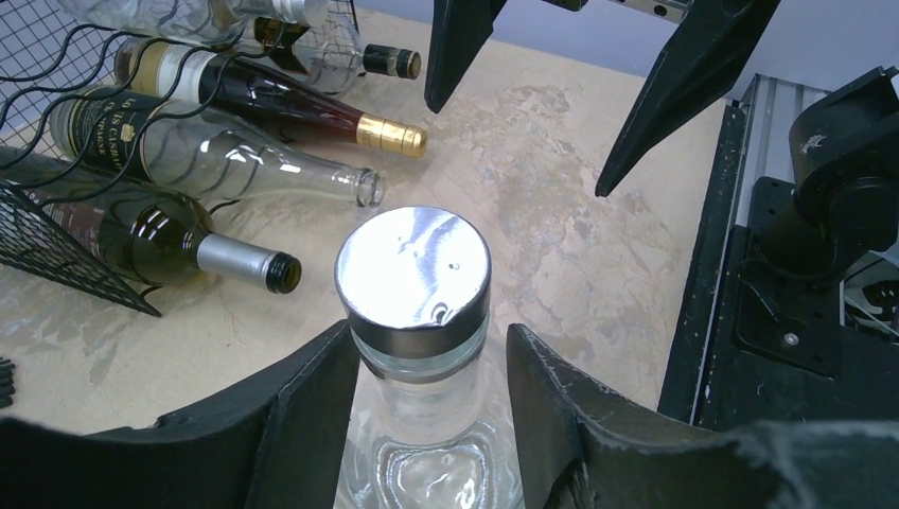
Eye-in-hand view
Query: If you cropped rows off the bottom of the photo one at a time, which of the silver cap @ (413, 259) or the wine bottle @ (204, 154) would disappear first?
Result: The silver cap
Query: Would a hand coming straight in from the right edge of the frame pass the wine bottle @ (204, 154)'s horizontal position before reaching the silver cap @ (413, 259)'s?
Result: No
Query: If the image were displayed upside down on a monitor, which of the wine bottle @ (204, 154) or the silver cap @ (413, 259) would a viewer see further up the screen?
Result: The silver cap
Query: Pushing the silver cap @ (413, 259) away from the wine bottle @ (204, 154): right or left, camera view?
Result: Right
Query: Judging sizes from this photo as if everything were the same distance away, would you underestimate or overestimate the size of the wine bottle @ (204, 154) relative to the silver cap @ (413, 259)?
Result: Underestimate
Query: A list sorted from nearest to farthest from the camera puts the silver cap @ (413, 259) before the wine bottle @ (204, 154). Is that order wrong or correct?
Result: Correct
